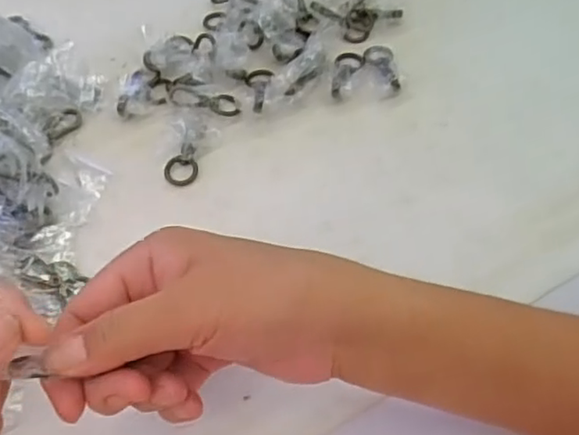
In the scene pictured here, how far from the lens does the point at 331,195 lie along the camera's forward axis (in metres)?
0.41

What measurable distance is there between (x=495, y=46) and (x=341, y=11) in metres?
0.12

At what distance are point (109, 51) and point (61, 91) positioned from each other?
5.8cm

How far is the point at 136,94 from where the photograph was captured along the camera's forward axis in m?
0.44

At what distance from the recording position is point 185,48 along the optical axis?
0.47 meters

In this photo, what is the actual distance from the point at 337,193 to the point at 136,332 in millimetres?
195

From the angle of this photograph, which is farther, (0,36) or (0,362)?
(0,36)

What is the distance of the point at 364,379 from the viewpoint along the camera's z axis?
27.9cm

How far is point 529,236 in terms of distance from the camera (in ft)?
1.30

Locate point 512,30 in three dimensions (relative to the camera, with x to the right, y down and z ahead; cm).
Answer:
(17.8, -14.9, 49.3)

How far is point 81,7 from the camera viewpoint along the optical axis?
1.671 ft

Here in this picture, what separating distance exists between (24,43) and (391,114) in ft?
0.94

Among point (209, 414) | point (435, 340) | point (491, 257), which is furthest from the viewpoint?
point (491, 257)

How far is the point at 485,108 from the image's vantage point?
45.1 centimetres

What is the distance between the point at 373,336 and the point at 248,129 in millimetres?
219

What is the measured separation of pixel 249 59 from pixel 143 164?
0.12 meters

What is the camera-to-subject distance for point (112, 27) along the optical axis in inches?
19.38

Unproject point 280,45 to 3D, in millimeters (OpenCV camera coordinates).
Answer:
(-6, -127, 456)

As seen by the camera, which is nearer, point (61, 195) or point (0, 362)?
point (0, 362)

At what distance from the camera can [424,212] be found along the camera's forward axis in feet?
1.33

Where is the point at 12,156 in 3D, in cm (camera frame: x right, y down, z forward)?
(-18.0, -4.0, 40.1)

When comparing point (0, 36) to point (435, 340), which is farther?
point (0, 36)

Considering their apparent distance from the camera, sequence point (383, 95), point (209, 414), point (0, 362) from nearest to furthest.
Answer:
point (0, 362), point (209, 414), point (383, 95)
